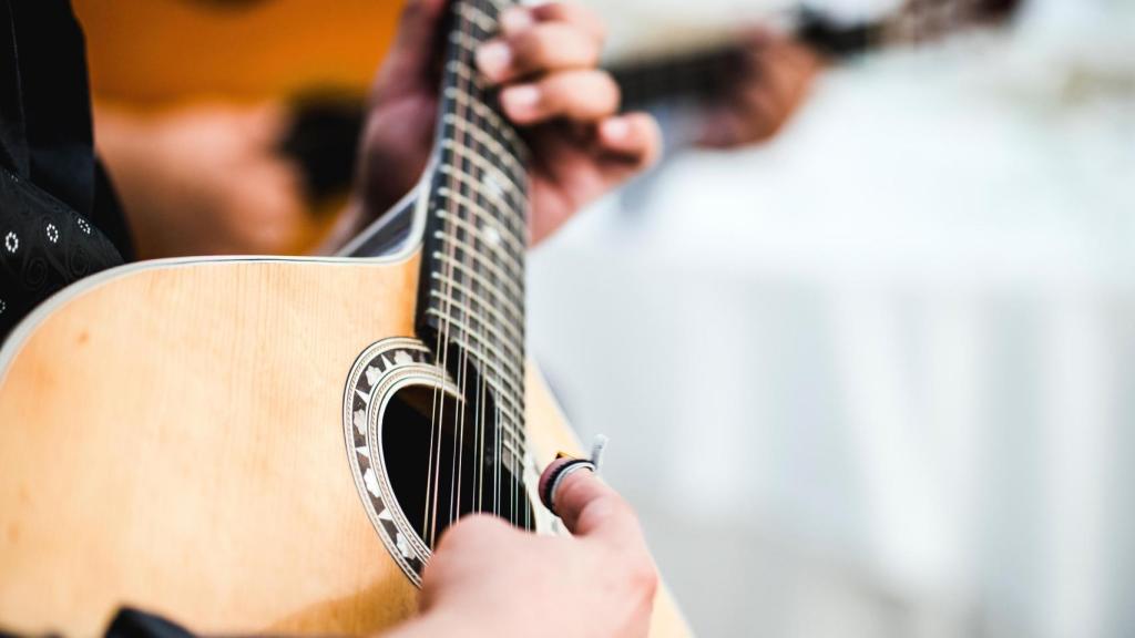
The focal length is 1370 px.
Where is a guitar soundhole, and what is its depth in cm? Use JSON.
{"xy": [447, 462], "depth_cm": 62.0}
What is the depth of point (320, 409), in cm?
56.9
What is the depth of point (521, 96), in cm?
82.0
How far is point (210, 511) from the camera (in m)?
0.518
